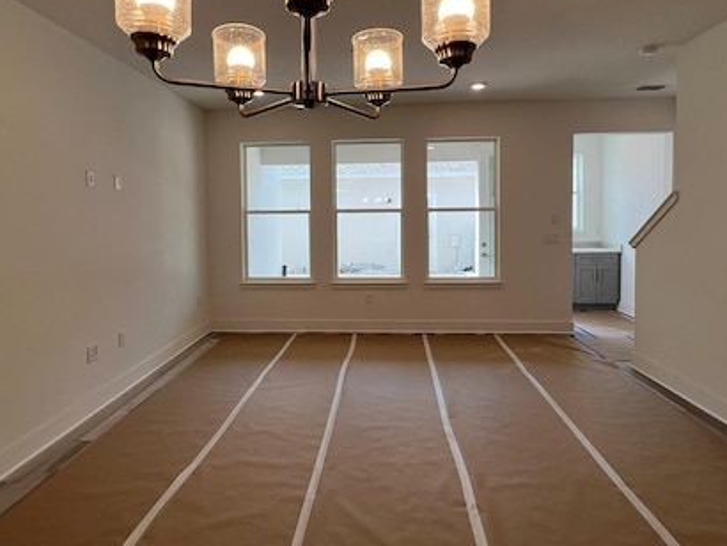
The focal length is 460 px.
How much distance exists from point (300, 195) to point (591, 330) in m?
3.74

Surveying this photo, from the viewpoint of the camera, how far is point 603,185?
7.20m

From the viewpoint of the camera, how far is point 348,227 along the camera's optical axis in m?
5.38

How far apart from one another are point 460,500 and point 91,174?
3035 mm

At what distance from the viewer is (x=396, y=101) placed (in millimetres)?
4929

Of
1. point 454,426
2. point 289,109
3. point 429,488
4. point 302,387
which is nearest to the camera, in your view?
point 429,488

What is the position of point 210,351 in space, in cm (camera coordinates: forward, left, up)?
(464, 153, -76)

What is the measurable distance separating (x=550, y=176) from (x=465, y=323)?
189cm

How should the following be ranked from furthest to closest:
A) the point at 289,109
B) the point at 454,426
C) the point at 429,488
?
the point at 289,109 > the point at 454,426 > the point at 429,488

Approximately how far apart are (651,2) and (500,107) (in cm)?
247

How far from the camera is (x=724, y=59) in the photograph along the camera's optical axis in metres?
2.94

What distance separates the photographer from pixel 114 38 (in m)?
2.94

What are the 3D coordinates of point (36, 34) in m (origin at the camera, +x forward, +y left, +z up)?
(2.56, 1.92, 1.40)

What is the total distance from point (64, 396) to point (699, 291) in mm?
4295

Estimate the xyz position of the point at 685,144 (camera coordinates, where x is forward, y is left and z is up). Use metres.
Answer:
(3.37, -2.35, 0.95)

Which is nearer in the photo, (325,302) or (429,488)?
(429,488)

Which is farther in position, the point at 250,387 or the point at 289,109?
the point at 289,109

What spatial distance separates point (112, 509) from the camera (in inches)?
86.8

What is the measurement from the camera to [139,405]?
3.34m

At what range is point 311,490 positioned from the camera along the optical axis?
235cm

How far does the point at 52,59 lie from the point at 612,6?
3.38 m

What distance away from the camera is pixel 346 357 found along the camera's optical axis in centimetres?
447
